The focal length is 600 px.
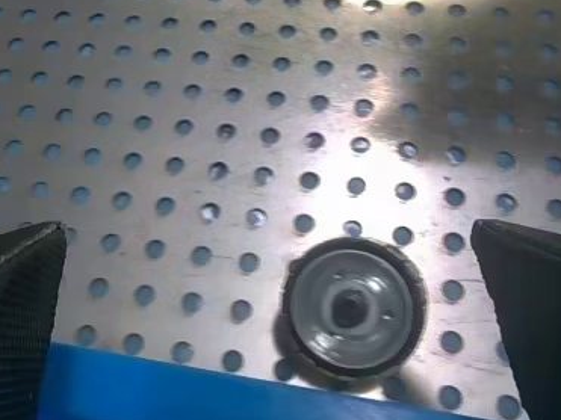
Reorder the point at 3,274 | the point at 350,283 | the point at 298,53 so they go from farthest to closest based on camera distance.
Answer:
1. the point at 298,53
2. the point at 350,283
3. the point at 3,274

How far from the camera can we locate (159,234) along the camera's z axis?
197 millimetres

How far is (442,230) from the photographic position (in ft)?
0.655

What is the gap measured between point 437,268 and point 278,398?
0.105 metres

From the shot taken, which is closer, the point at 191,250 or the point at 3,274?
the point at 3,274

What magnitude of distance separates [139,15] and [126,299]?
11.7 centimetres

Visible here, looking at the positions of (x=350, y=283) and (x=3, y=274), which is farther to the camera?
(x=350, y=283)

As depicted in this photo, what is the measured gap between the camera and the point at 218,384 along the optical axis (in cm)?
10.7

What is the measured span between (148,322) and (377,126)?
0.103m

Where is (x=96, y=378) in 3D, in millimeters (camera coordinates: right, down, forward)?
(-35, 32, 109)

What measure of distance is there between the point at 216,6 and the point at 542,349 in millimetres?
188

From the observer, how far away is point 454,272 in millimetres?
195

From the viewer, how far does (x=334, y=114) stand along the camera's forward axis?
21.4 centimetres

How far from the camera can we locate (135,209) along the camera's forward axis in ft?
0.655

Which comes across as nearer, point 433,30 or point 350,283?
point 350,283

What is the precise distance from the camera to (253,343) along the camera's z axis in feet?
0.604

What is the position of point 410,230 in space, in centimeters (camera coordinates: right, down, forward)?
(4.2, 0.7, 20.1)

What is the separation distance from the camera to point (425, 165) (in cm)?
20.6

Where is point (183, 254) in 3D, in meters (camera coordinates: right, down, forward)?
(-0.032, 0.015, 0.194)

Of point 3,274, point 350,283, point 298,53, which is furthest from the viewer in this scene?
point 298,53

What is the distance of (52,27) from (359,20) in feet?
0.405

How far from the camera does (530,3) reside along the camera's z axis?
0.232 m

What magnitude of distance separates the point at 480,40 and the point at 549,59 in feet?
0.081
